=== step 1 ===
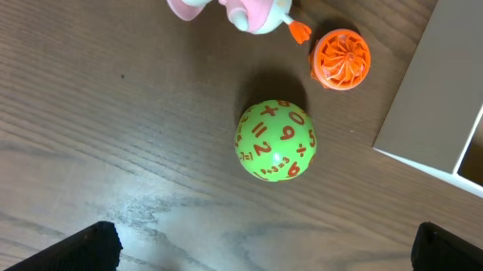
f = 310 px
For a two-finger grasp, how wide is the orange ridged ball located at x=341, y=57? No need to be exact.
The estimated width of the orange ridged ball located at x=341, y=57 is 53 mm.
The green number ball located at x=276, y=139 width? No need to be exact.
The green number ball located at x=276, y=139 has a width of 63 mm.
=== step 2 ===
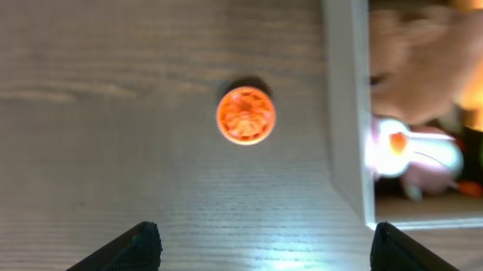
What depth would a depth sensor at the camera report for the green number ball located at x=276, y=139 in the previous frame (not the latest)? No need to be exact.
The depth of the green number ball located at x=276, y=139 in the previous frame (not the latest) is 221 mm.
